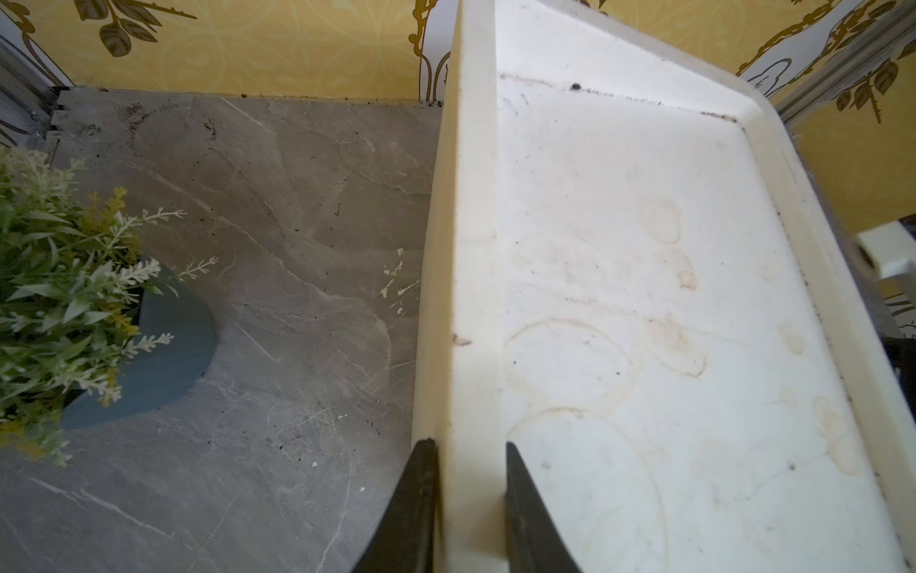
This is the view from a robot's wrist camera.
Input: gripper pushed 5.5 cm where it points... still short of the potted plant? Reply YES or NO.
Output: YES
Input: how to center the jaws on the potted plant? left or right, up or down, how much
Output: left by 19.0 cm; up by 1.5 cm
